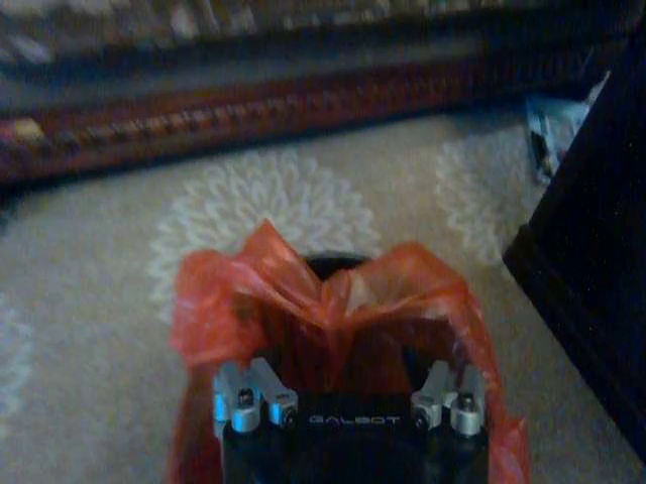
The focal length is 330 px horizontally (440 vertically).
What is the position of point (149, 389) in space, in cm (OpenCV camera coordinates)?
(-26.2, 16.1, 47.9)

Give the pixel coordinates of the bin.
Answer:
(337, 266)

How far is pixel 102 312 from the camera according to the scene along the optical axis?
53.8 cm

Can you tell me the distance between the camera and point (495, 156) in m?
0.87

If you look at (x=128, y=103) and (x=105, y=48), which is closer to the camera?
(x=105, y=48)

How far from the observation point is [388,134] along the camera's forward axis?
34.84 inches

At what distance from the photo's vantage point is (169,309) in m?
0.55

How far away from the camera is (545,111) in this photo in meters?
1.01

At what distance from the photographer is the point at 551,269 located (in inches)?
22.81

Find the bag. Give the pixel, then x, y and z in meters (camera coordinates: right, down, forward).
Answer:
[333,304], at (0.004, 0.032, 0.232)

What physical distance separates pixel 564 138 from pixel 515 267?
50.4 cm

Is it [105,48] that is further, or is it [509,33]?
[509,33]

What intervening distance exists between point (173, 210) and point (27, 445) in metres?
0.36

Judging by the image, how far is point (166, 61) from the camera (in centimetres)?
56.4

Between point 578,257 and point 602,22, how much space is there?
0.69 metres

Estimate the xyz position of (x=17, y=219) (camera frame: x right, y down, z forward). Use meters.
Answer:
(-0.595, -0.035, 0.624)

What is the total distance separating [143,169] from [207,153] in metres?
0.14

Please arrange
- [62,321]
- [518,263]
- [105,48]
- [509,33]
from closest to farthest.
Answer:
[105,48] → [62,321] → [518,263] → [509,33]

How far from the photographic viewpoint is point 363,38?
676 millimetres
